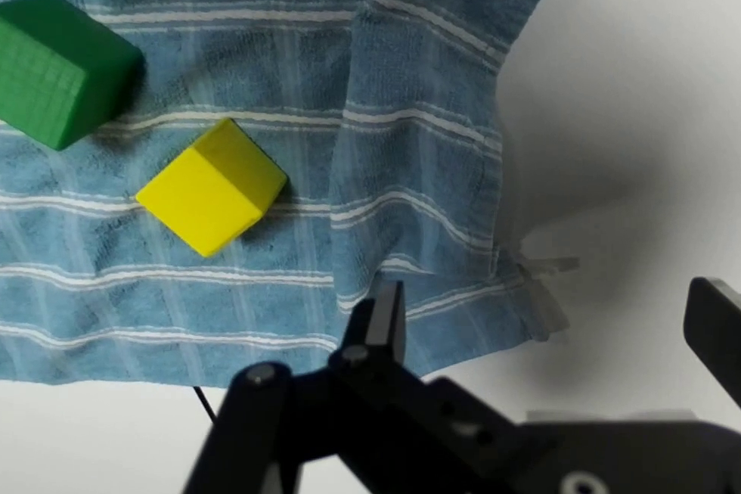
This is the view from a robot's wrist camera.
Suppose the lens faces north horizontally: is the green block at (51, 66) more to the east or west of the image centre?
=> West
If this photo were printed on thin paper and viewed from the front, which side would the yellow cube at (209, 196) be on, left or right?
=> Left
With x counting up from the image's left edge, would assigning the green block at (51, 66)'s x to the yellow cube at (209, 196) by mistake give an x that is too large or too small?
=> Too small
